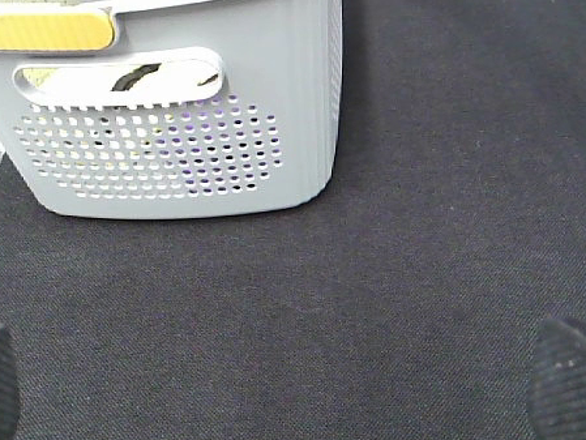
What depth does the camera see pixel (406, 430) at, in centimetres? About 35.3cm
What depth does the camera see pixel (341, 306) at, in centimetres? About 40.1cm
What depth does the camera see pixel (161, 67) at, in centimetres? About 37.8cm
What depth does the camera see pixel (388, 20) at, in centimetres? About 57.9cm
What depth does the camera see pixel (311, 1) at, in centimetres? About 32.2cm
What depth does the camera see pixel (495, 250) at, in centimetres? About 41.7cm
